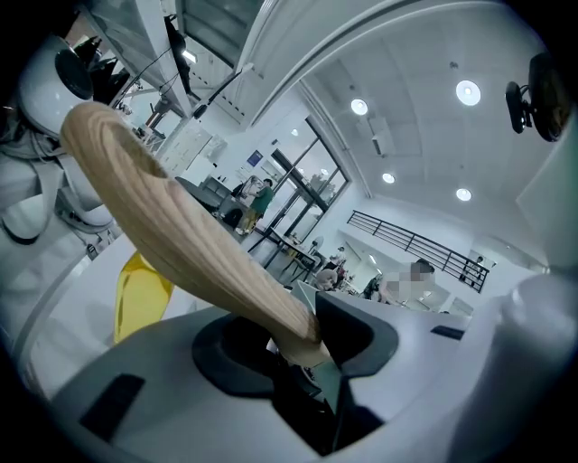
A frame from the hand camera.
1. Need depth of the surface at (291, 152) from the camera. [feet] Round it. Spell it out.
fourteen feet
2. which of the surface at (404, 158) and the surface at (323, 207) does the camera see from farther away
the surface at (323, 207)
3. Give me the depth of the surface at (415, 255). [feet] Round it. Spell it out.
thirteen feet
